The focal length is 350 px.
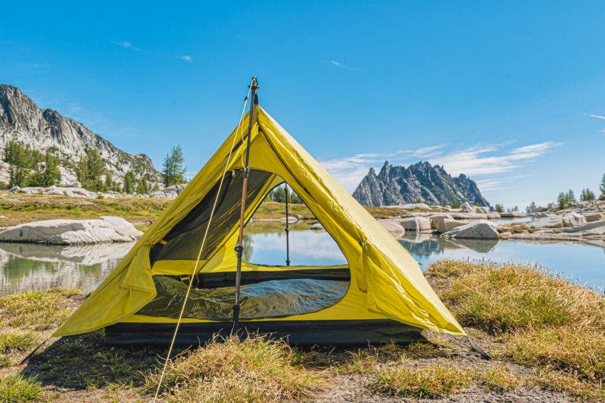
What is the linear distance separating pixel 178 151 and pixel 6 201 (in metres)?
43.2

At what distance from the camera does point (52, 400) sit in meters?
3.22

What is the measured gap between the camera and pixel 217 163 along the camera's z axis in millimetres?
4781

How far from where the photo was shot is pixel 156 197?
59.0 m

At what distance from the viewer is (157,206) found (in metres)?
45.1

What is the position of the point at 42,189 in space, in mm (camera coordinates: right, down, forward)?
(-42632, -1940, 57094)

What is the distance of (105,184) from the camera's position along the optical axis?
79000 millimetres

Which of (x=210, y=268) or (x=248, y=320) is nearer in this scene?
(x=248, y=320)

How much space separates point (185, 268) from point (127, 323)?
2731 millimetres

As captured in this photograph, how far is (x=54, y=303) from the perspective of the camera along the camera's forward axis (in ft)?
21.0

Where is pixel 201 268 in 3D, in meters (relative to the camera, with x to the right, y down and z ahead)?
(-2.10, 1.40, 7.25)

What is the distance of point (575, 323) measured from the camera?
15.2ft

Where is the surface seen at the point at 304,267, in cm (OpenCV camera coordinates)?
(4, 141, 740)

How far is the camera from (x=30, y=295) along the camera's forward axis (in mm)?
6750

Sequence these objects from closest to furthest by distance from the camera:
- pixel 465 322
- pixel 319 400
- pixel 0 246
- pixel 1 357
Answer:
pixel 319 400 → pixel 1 357 → pixel 465 322 → pixel 0 246

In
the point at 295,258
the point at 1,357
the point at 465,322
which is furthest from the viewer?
the point at 295,258

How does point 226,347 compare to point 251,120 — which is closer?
point 226,347

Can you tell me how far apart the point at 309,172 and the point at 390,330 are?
2314 mm

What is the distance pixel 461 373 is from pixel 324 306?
183 cm

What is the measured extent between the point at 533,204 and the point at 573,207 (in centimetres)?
1672

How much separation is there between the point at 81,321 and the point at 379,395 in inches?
143

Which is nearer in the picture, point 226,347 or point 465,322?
point 226,347

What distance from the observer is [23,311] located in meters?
5.93
